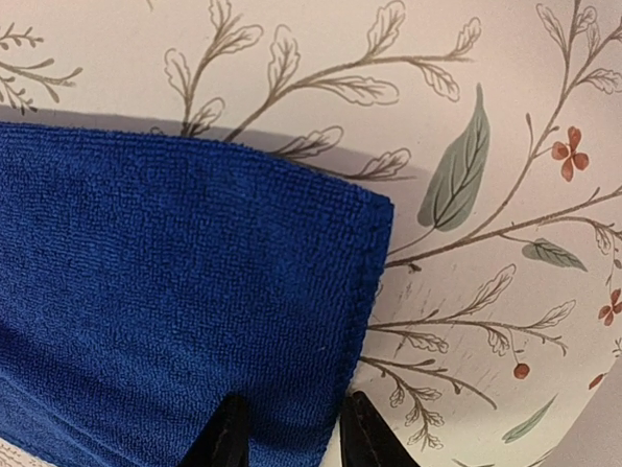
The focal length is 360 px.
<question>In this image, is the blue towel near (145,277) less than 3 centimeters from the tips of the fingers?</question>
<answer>No.</answer>
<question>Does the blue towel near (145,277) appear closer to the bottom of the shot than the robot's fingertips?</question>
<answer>No.</answer>
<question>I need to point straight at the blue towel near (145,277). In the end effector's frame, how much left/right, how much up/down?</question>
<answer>Left by 3.6 centimeters and up by 4.1 centimeters.</answer>
